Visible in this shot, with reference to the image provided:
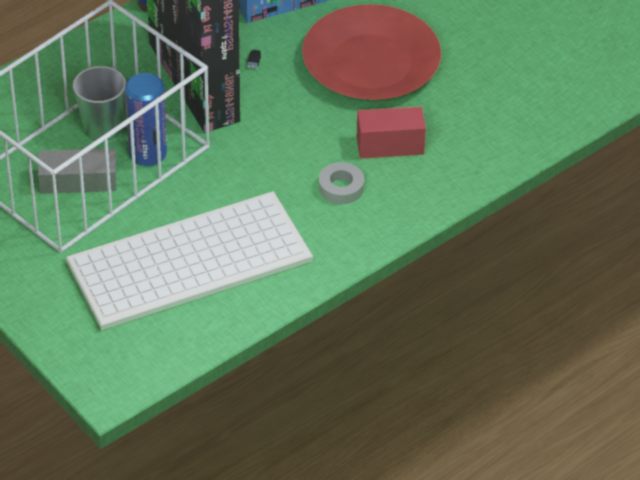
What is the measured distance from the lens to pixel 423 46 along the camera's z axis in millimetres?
3482

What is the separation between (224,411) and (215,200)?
64.2 centimetres

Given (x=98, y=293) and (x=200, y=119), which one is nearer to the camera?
(x=98, y=293)

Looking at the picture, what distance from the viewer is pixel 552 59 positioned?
11.444 feet

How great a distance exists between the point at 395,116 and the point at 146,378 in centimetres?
53.9

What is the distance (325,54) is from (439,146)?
237 mm

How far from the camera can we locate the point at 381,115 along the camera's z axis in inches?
131.06

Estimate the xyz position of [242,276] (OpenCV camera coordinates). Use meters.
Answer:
(-0.102, 0.048, 3.177)

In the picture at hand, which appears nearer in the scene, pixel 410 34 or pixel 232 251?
pixel 232 251

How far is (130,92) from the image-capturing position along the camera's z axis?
3.238m

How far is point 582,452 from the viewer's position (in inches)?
149.46

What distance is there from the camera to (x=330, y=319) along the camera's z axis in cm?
397.5

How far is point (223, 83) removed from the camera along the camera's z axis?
332.1cm

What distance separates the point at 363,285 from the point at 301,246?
98mm

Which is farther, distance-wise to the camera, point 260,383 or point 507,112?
point 260,383

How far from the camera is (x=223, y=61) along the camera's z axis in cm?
329.1

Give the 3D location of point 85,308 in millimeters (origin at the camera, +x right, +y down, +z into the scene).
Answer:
(-307, 90, 3154)

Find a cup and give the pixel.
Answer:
(100, 100)
